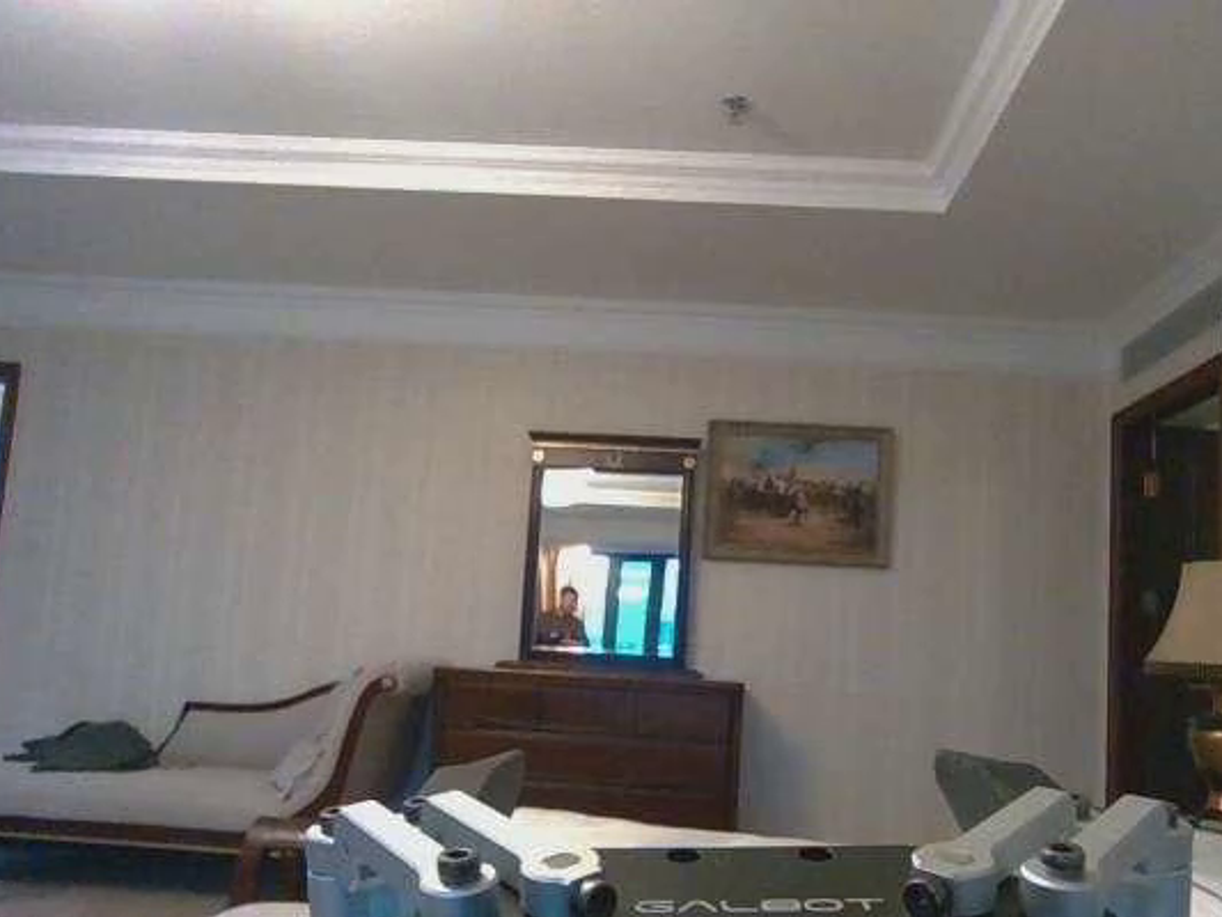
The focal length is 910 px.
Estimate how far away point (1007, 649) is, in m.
3.746
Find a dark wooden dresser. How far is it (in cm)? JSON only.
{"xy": [629, 746], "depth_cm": 325.4}
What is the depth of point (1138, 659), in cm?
353.7
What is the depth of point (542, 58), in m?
2.471
